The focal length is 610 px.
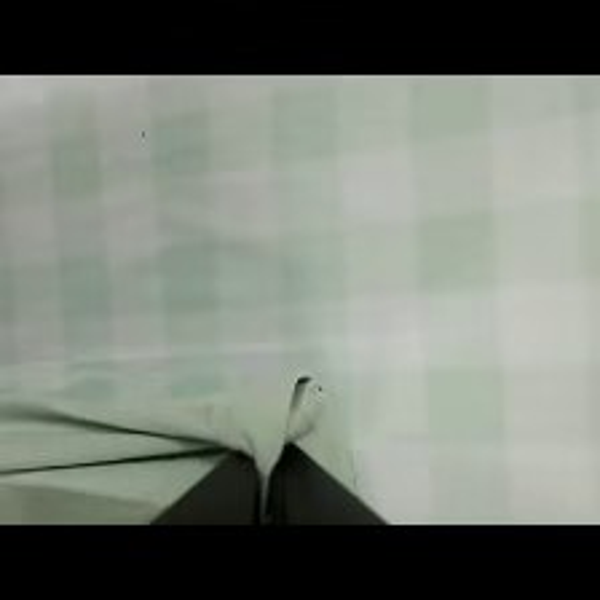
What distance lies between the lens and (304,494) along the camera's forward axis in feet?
0.484

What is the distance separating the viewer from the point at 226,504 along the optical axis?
0.458 feet

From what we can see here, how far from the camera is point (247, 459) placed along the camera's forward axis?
0.172 metres
